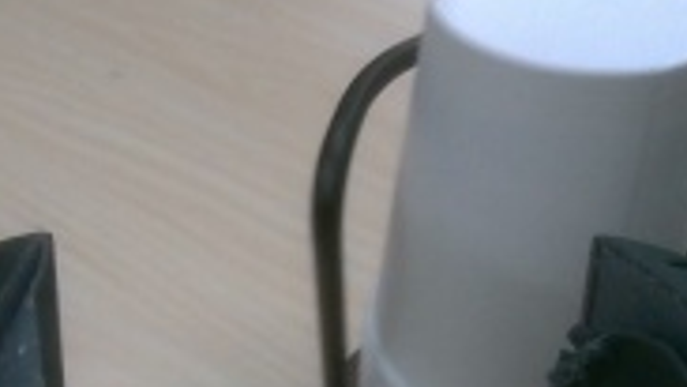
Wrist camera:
What depth does the camera see the surface at x=215, y=219 at in inches?
=> 13.4
Less than 8 inches from the camera: is that where the surface at x=298, y=351 is? Yes or no?
=> No.
depth from camera for the surface at x=685, y=201
Give it in inches.
=> 6.3
The surface at x=249, y=80 or the surface at x=369, y=216, which one's closer?
=> surface at x=369, y=216
what is distance of the surface at x=384, y=167 to the camera
Give it in inches.
=> 14.5
Would you say the surface at x=519, y=193 sits under 8 inches away from the camera? Yes or no?
=> Yes.
